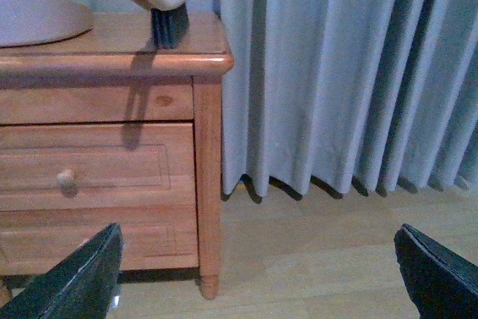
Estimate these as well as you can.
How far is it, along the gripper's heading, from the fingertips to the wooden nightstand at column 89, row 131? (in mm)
around 344 mm
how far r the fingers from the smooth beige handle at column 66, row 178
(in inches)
around 17.4 in
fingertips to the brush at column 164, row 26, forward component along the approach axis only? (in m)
around 0.418 m
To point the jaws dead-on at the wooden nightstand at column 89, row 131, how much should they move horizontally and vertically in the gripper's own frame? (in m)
left: 0.201 m and down: 0.126 m
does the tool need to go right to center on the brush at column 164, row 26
no
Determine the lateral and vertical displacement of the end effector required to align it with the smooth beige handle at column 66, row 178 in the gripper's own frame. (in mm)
left: 239 mm and down: 188 mm
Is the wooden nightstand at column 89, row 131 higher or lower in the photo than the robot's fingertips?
higher
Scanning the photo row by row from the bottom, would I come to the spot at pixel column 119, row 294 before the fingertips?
yes
